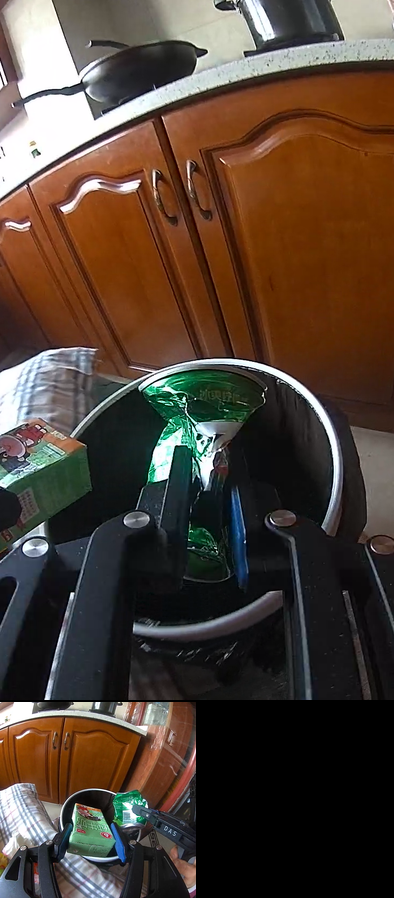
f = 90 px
1. Between point <61, 773> and point <86, 857>, what's the distance in millimetres?
Somewhere around 559 mm.
2. please estimate depth for the green drink carton near <90, 831>
Measure in millimetres.
It's roughly 90 mm from the lens.
3. Judge whether the plaid cloth near <24, 810> lies more than 92 mm away from the camera.
Yes
4. What is the range offset of point <51, 801> behind point <165, 803> in millimetres?
456 mm, approximately.
5. Work out how far the can near <127, 805> is from the camera's viewpoint. Measure in millimetres.
178 mm, roughly.
6. how far the green drink carton near <90, 831> from point <39, 765>
Measure in millimetres.
It's about 635 mm.
7. Of the round bin near <63, 810> and point <86, 857>, which is a longer way from the camera?
the round bin near <63, 810>
